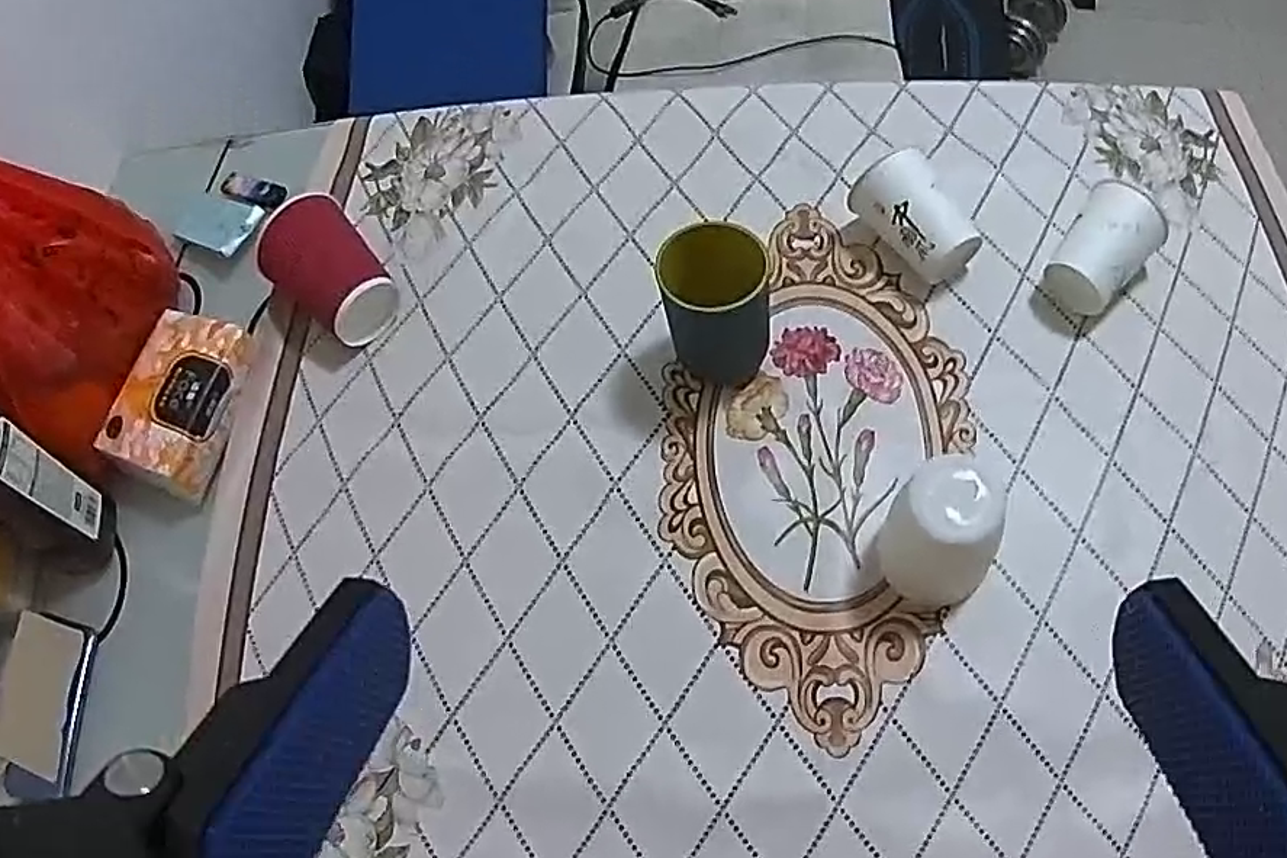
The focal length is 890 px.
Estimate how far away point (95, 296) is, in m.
0.591
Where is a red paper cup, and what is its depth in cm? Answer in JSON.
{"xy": [317, 260], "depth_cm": 63.2}
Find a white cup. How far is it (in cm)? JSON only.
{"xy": [906, 201], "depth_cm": 65.5}
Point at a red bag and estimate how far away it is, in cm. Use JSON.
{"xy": [35, 286], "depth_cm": 54.3}
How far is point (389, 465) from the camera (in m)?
0.615
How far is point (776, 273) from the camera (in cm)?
69.7
